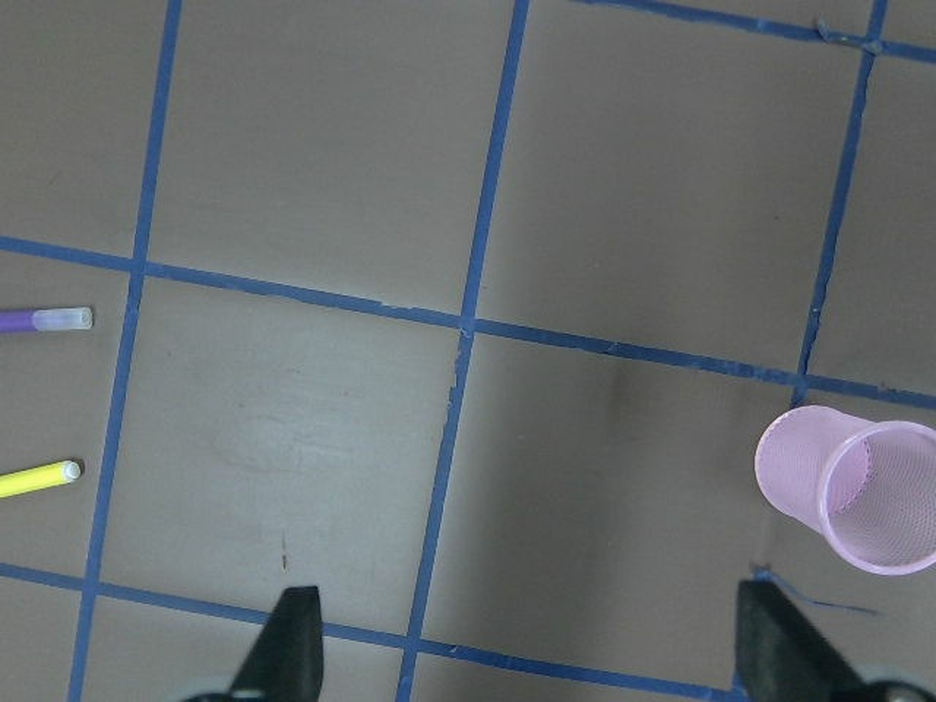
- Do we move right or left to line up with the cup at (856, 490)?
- right
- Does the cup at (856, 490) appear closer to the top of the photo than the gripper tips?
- yes
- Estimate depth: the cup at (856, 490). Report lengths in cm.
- roughly 47.8 centimetres
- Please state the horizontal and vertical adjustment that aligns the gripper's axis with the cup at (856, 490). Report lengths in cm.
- right 25.6 centimetres, down 7.5 centimetres
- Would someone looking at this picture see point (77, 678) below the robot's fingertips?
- yes
